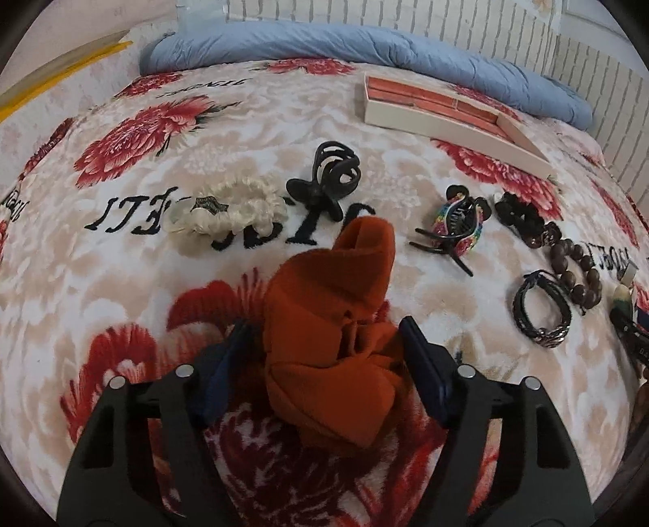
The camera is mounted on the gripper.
Say the depth of the spot at pixel 325,50. (Unit: inches) 24.0 inches from the camera.
At what distance from the camera does the spot at pixel 316,462 appear? (Unit: inches) Roughly 3.3 inches from the viewpoint.
Please report the distance between the lens and the spot at pixel 433,200. (Unit: inches) 8.3 inches, roughly.
quick q: the spot at pixel 368,213 under 10 inches from the cam? True or false? True.
